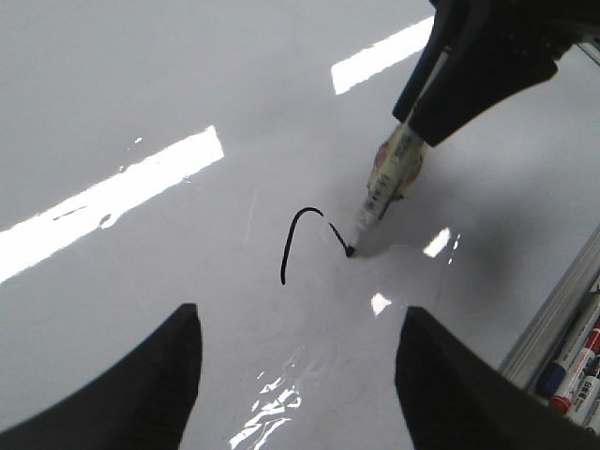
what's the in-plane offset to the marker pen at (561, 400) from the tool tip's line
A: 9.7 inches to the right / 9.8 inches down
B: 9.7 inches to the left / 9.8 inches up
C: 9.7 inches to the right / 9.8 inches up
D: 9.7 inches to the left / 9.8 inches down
A: 9.7 inches to the right / 9.8 inches down
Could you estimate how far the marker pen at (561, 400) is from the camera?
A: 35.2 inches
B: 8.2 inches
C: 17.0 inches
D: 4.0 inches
C: 17.0 inches
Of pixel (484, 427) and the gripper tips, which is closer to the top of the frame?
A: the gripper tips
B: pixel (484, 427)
A: the gripper tips
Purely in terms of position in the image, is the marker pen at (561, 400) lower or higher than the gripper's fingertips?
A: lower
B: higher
A: lower
